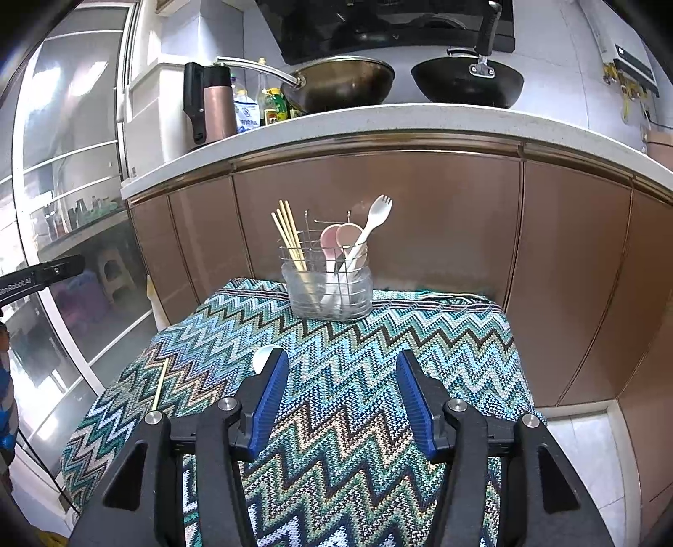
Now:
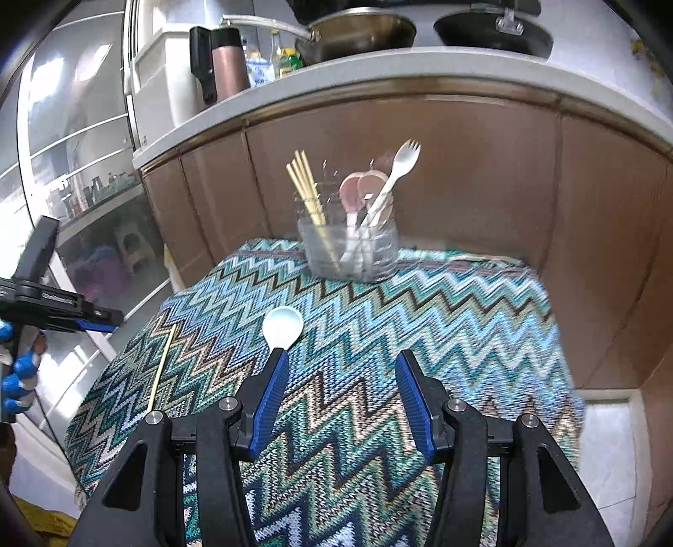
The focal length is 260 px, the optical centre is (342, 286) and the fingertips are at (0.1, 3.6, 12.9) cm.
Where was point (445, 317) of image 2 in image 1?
[415, 351]
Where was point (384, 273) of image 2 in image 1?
[359, 313]
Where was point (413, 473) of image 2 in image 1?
[392, 482]
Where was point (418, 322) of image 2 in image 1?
[391, 356]
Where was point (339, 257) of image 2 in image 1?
[319, 299]
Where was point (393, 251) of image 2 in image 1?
[368, 293]
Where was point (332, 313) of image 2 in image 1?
[314, 350]
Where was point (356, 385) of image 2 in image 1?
[338, 412]
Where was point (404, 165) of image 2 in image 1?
[378, 217]
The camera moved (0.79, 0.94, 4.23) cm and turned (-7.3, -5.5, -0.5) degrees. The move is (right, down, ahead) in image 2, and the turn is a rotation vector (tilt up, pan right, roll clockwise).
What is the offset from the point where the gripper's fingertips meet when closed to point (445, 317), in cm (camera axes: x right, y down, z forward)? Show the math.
Match in image 1: (415, 351)
Lens distortion: small
With the camera's turn undone = (415, 351) rotated by (7.3, 5.5, 0.5) degrees = (440, 319)
Parallax in x = 440 - 445 = -5 px, too small to triangulate
Depth ≈ 29.4 cm
Right of the camera ≈ 12.4 cm
Down from the camera ≈ 3.7 cm
Offset = (right, down, depth) - fingertips = (12.4, 3.7, 29.4) - (0.1, 3.6, 12.9) = (12.3, 0.1, 16.5) cm
Between the fingers? no
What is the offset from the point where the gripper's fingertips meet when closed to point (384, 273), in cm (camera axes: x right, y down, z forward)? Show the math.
Match in image 1: (359, 313)
Lens distortion: small
With the camera's turn undone = (359, 313) rotated by (7.3, 5.5, 0.5) degrees = (384, 280)
Parallax in y = 280 - 273 = 7 px, too small to triangulate
Depth ≈ 36.7 cm
Right of the camera = (x - centre x) * depth / focal length = (384 - 342) * 36.7 / 260 = 5.9 cm
Down from the camera = (y - centre y) * depth / focal length = (273 - 286) * 36.7 / 260 = -1.8 cm
Offset = (right, down, depth) - fingertips = (5.9, -1.8, 36.7) - (0.1, 3.6, 12.9) = (5.8, -5.4, 23.8) cm
Between the fingers? no
